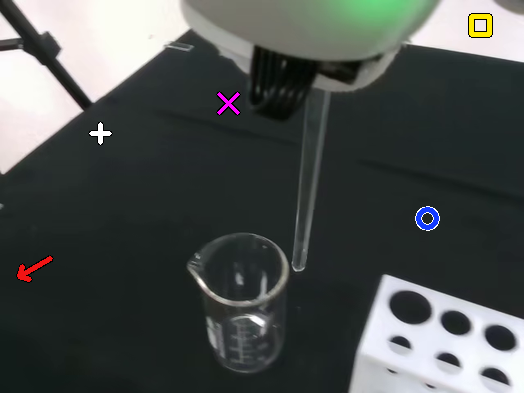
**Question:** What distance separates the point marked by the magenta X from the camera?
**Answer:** about 730 mm

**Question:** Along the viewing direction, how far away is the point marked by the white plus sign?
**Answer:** about 674 mm

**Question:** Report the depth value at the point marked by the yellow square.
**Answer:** about 873 mm

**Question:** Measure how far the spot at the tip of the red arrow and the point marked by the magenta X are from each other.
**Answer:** about 371 mm

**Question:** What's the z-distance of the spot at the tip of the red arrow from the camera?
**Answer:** about 491 mm

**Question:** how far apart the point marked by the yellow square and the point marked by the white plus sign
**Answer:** about 660 mm

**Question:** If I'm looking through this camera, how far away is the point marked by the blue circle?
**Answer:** about 544 mm

